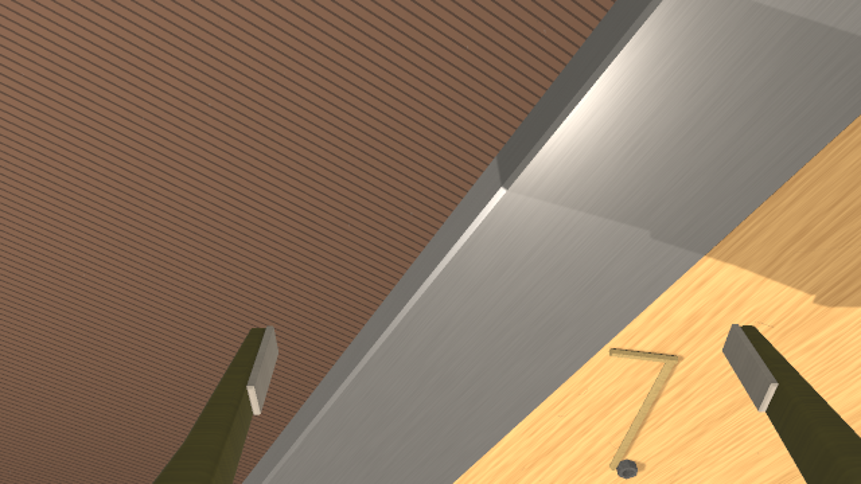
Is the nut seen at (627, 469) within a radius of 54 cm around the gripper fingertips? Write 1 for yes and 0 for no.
1

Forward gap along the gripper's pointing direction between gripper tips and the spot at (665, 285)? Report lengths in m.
0.100

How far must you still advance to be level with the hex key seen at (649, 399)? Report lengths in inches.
3.9

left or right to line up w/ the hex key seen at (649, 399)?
right

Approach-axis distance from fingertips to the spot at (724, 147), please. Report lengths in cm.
9.9

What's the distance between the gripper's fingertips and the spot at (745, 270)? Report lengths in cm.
16.3

